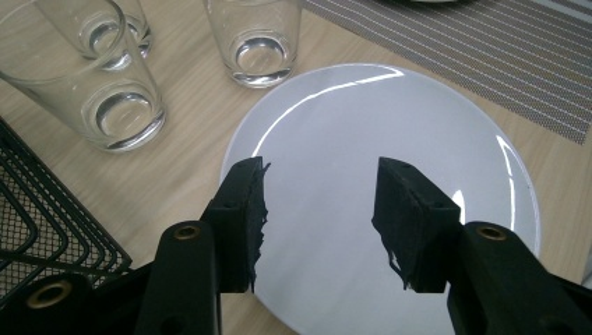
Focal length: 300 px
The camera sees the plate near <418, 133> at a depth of 9.2 inches.
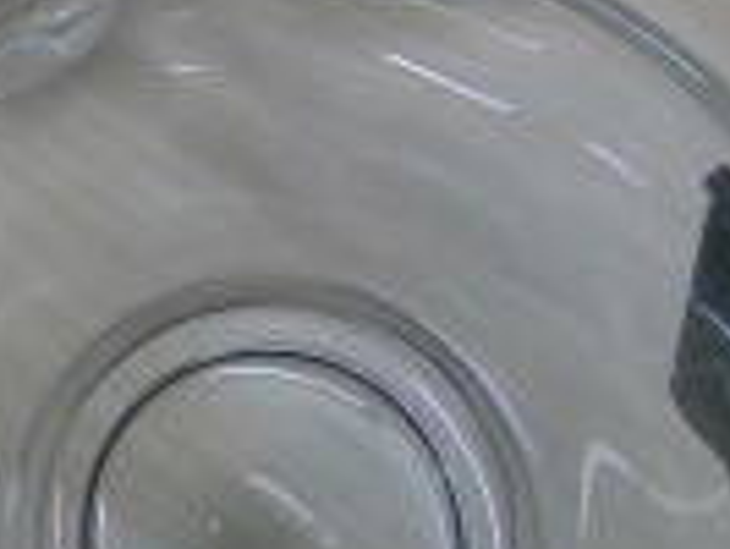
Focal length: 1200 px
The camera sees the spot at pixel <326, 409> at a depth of 4.9 inches.
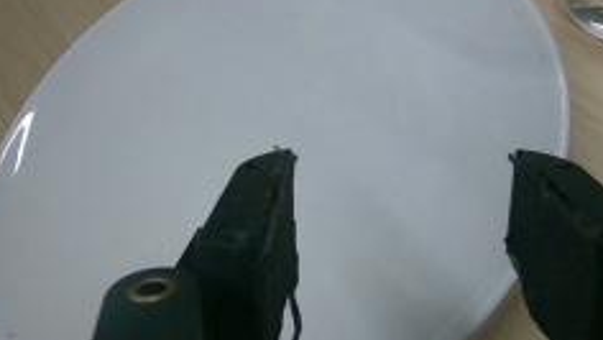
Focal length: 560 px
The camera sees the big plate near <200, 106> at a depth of 8.8 inches.
